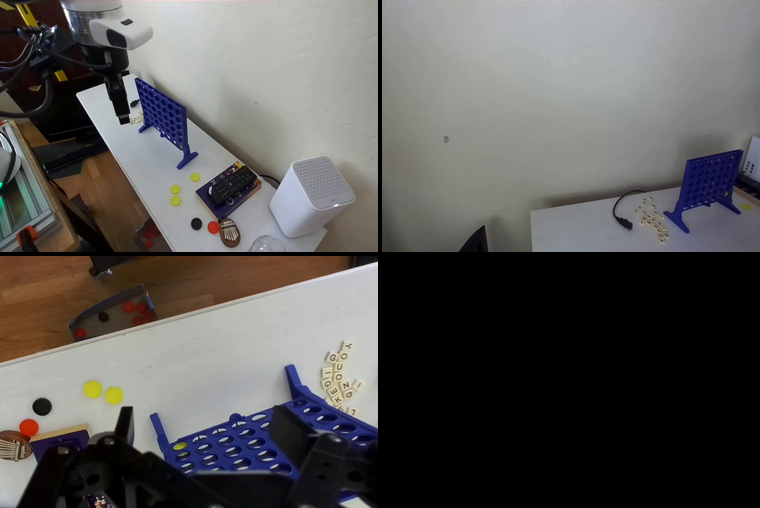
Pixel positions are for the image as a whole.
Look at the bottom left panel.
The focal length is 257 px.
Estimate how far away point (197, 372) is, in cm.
46.2
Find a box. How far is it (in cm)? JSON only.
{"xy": [92, 327], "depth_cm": 83.0}
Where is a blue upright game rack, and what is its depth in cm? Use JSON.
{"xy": [235, 448], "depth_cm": 36.5}
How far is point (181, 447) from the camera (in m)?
0.421
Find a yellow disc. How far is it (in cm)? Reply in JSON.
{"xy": [180, 446], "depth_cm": 42.8}
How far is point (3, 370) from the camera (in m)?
0.439
